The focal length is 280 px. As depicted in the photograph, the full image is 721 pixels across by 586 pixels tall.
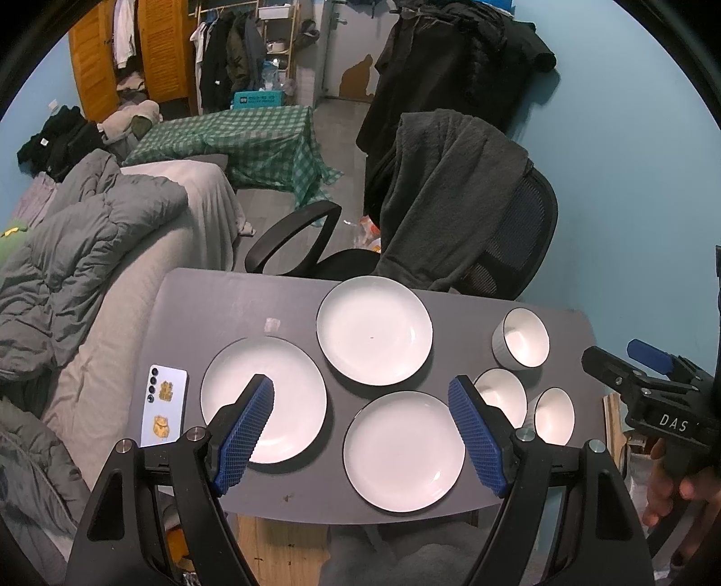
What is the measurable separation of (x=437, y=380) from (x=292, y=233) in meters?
0.42

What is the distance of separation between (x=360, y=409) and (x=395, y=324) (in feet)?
0.47

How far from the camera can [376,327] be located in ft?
1.39

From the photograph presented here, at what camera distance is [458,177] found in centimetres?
50.2

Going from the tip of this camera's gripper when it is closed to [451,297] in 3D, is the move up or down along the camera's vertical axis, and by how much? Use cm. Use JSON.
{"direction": "up", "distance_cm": 4.7}

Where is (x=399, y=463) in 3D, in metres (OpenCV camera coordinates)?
(0.057, 0.219, 0.336)

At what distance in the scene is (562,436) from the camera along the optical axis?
0.34 m

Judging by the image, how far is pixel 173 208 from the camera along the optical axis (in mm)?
705

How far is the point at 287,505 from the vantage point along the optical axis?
0.953ft

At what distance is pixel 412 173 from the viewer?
543mm

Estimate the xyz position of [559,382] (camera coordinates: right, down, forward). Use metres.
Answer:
(0.400, 0.154, 0.431)

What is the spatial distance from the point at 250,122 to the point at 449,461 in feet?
5.62

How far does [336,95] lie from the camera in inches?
87.99

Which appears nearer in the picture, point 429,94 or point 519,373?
point 519,373

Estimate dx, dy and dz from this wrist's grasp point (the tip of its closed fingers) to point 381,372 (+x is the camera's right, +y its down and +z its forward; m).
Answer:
(0.034, 0.063, 0.258)

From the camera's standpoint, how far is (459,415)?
0.10 metres

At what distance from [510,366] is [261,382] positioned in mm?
425

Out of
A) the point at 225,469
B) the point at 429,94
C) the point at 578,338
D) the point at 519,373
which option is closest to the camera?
the point at 225,469

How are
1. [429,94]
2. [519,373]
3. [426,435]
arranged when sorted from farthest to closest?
1. [429,94]
2. [519,373]
3. [426,435]

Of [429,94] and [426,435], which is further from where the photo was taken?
[429,94]

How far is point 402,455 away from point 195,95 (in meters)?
2.37

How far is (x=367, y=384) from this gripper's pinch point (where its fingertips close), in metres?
0.24

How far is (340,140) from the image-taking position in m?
1.86

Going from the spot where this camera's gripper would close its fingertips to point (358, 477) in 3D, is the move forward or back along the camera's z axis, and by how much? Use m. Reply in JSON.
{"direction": "forward", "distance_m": 0.180}

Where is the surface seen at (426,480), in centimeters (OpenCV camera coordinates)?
(9.6, 24.5, 32.2)

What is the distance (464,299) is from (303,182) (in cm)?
117.0

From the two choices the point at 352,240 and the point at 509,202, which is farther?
the point at 352,240
